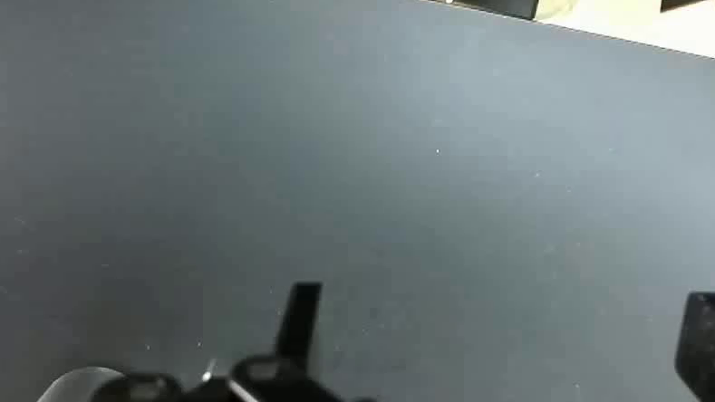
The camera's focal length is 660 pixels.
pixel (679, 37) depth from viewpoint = 60.1 inches.
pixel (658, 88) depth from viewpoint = 24.4 inches.
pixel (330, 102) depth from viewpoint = 23.4 inches.
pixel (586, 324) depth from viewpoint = 25.5 inches.
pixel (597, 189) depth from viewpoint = 24.8 inches.
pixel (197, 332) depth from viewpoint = 24.1 inches.
